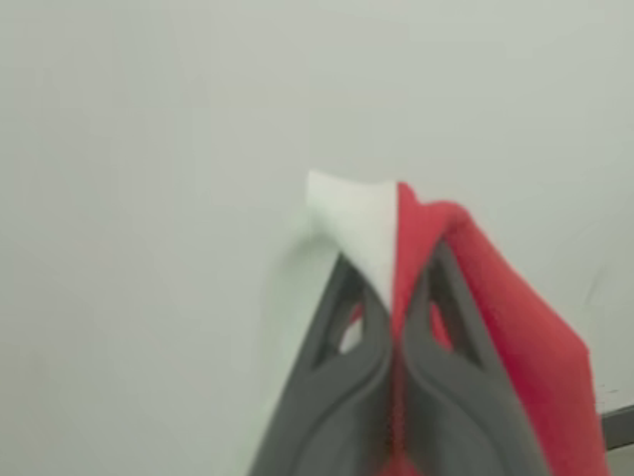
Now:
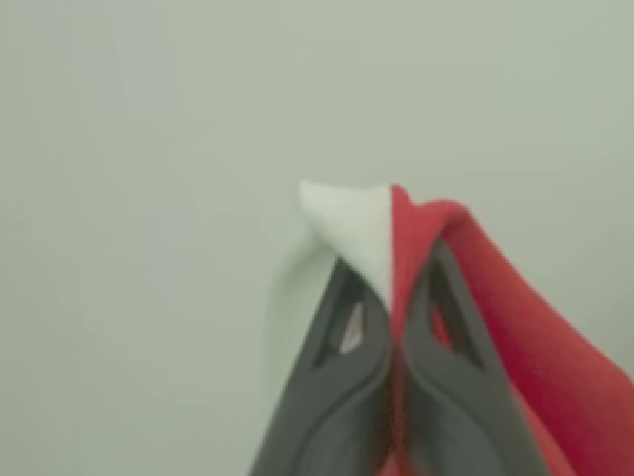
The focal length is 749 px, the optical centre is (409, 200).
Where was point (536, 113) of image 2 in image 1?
out of view
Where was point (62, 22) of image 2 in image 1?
out of view
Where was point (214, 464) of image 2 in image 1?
[297, 139]
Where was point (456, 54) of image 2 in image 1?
out of view
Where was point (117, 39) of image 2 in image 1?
out of view
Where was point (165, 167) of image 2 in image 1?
out of view
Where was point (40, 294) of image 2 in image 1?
out of view
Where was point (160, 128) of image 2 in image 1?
out of view
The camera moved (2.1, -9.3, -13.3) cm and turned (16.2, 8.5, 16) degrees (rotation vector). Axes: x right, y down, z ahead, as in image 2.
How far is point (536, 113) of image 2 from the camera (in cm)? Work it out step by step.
Match in image 1: out of view, so can't triangulate
Depth ≈ 80.1 cm
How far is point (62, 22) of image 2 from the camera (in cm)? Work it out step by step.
Match in image 1: out of view, so can't triangulate
Depth ≈ 62.0 cm
